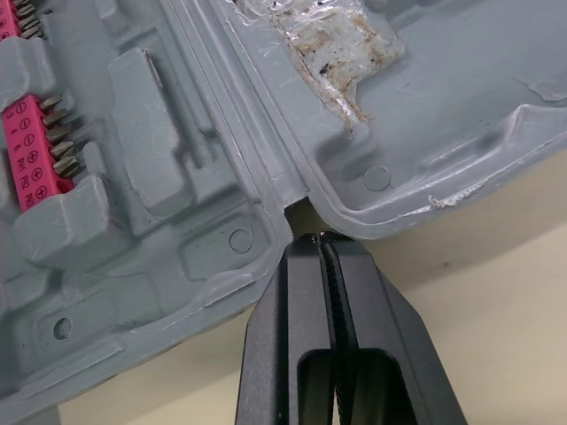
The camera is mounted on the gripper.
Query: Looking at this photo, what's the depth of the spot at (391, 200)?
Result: Roughly 0.092 meters.
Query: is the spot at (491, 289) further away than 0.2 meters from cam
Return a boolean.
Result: False
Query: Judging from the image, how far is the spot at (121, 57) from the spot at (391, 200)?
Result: Roughly 0.112 meters.
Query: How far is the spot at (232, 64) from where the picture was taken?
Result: Roughly 0.113 meters.
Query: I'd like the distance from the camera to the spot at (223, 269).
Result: Roughly 0.114 meters.
